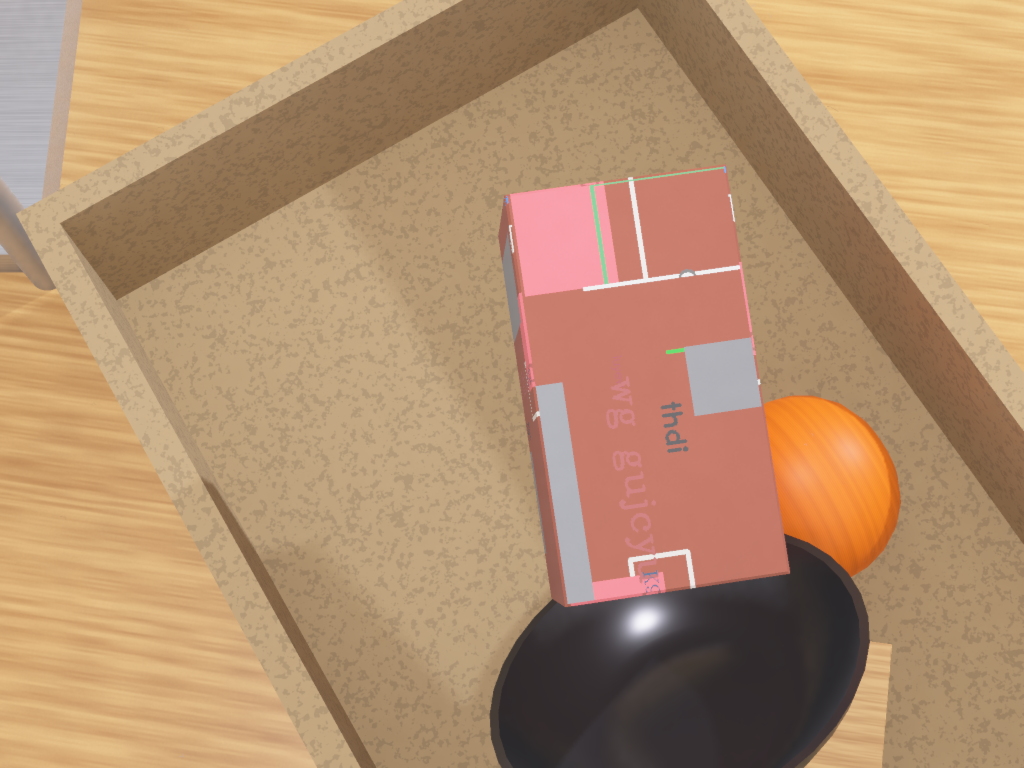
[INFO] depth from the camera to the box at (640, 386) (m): 0.54
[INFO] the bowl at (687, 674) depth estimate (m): 0.60
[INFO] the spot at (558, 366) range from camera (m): 0.54
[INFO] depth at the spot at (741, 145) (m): 0.71
